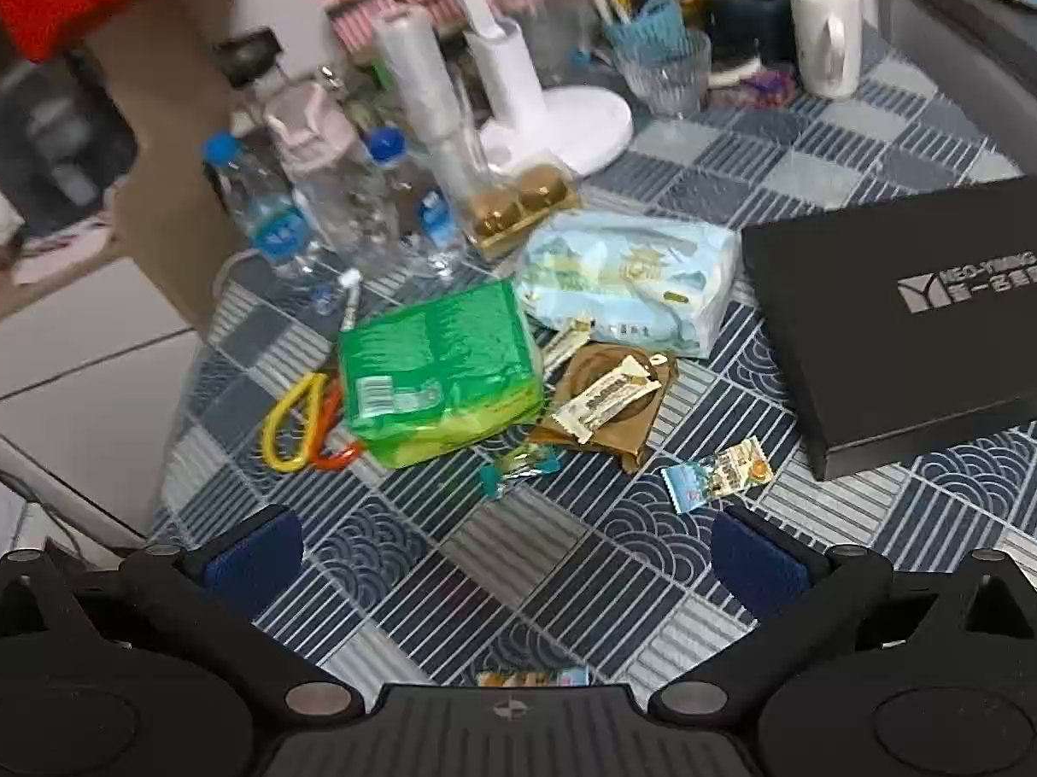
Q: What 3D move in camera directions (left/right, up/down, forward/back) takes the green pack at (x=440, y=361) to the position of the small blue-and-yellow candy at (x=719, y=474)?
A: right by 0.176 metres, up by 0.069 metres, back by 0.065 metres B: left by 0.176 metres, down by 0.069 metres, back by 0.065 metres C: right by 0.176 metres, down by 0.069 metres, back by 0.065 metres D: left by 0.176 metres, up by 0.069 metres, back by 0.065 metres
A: C
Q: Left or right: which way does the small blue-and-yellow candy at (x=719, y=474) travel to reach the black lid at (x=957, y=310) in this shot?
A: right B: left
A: A
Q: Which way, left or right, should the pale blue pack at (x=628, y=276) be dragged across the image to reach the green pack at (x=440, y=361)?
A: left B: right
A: A
